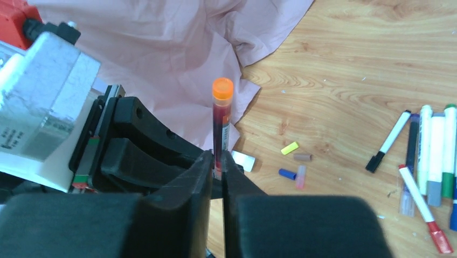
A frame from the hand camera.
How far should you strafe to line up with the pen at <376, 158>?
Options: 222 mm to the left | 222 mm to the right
222 mm to the right
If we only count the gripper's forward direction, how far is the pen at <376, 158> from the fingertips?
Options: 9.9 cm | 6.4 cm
9.9 cm
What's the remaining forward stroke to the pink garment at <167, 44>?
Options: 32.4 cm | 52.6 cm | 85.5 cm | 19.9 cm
32.4 cm
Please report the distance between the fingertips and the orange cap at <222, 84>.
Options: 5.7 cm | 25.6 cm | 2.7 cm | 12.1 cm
5.7 cm
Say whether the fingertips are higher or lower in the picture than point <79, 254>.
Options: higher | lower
higher
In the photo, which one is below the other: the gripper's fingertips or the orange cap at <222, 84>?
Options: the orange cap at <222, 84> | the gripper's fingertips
the gripper's fingertips
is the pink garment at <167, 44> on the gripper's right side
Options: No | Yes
No
